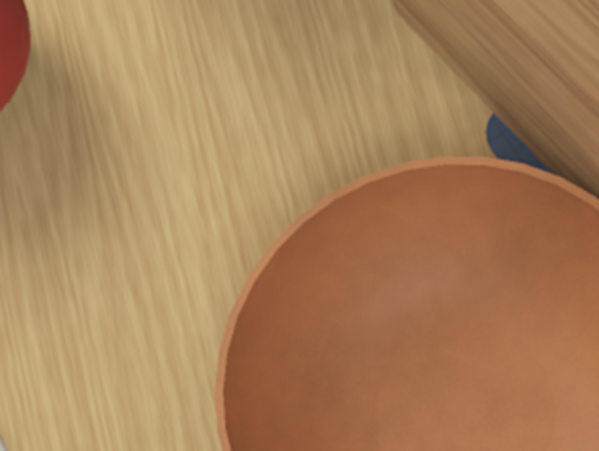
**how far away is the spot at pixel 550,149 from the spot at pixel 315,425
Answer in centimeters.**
13.0

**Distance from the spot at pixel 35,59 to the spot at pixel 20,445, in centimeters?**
15.9

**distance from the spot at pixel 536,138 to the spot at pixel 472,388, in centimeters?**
9.3

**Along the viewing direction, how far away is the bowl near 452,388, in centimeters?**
74.6

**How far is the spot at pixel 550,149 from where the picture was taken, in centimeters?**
74.3

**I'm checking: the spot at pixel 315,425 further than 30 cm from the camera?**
Yes.

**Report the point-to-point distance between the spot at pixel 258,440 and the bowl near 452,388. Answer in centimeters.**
7.4

